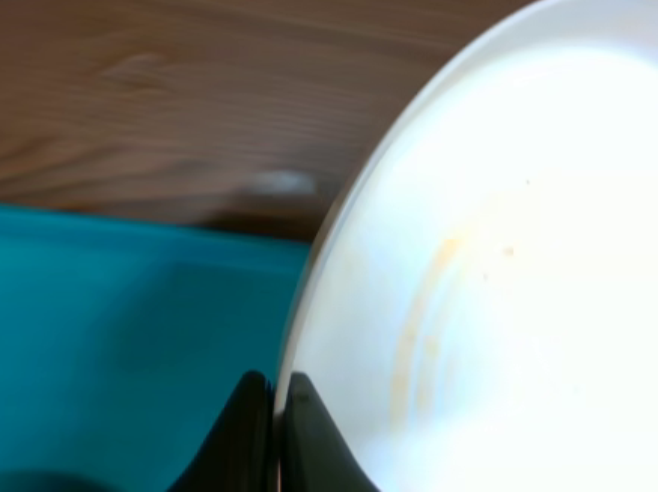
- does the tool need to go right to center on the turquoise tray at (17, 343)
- no
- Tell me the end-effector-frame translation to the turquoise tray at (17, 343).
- left 13.1 centimetres, down 9.3 centimetres and forward 12.5 centimetres
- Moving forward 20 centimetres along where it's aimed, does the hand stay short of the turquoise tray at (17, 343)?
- no
